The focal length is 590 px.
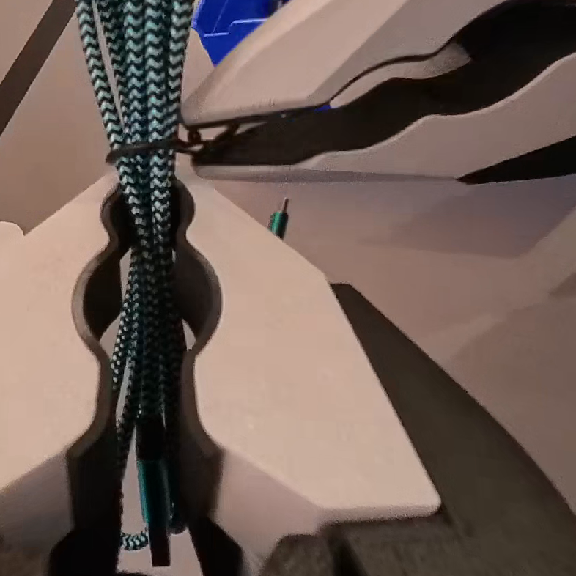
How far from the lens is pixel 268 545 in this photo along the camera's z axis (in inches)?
2.87

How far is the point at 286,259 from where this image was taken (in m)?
0.103

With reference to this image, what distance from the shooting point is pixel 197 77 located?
0.549m

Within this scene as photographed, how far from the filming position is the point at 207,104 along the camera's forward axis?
11.5cm

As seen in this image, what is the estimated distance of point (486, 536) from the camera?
7.0 centimetres

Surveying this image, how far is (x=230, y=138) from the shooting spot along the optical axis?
124 mm

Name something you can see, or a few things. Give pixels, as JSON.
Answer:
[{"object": "thin black tie", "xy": [144, 150]}, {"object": "coiled teal-and-black braided usb-c cable", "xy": [136, 1]}]

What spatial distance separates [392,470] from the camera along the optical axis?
0.242 ft

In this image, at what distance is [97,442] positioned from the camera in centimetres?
6.9

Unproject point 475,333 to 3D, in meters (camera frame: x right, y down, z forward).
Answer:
(0.100, 0.023, 0.386)
